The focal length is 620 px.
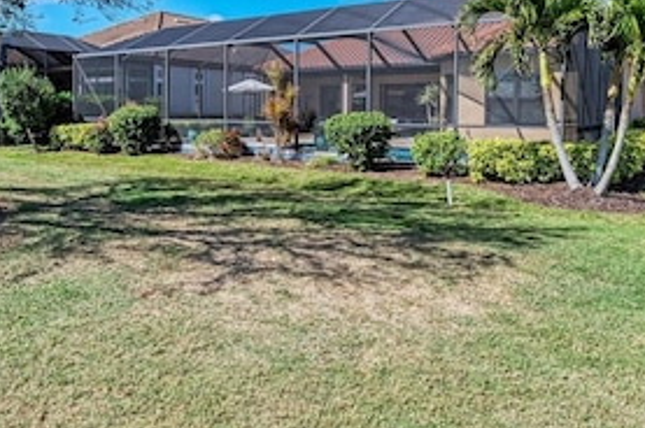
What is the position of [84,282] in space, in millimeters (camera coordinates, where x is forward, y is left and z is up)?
(5280, 2052, -567)

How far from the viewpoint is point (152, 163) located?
49.5ft

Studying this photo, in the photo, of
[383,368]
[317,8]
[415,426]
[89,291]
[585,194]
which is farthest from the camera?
[317,8]

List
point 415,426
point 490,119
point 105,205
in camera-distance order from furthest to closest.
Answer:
point 490,119 > point 105,205 > point 415,426

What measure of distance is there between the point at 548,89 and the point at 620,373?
753 cm

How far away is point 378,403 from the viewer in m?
3.61

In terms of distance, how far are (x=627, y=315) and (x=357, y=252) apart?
253cm

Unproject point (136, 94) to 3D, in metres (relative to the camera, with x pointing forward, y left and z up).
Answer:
(22.05, 6.93, 4.47)

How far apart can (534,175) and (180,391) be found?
9742 mm

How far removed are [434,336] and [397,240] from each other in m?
2.86

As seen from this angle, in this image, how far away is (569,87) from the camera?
53.1ft

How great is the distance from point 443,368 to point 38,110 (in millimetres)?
18236

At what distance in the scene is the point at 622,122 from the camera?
33.6ft

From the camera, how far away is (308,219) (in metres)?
8.48

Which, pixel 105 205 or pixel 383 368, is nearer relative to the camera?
pixel 383 368

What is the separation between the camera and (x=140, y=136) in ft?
57.1

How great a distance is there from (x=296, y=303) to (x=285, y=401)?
5.25 feet

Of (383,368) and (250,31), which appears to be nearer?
(383,368)

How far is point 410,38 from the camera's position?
1870 centimetres

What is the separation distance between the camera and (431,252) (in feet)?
22.6

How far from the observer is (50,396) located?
3.40m

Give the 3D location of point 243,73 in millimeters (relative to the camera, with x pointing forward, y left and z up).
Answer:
(26055, 3472, 6132)

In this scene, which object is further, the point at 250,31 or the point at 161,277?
the point at 250,31
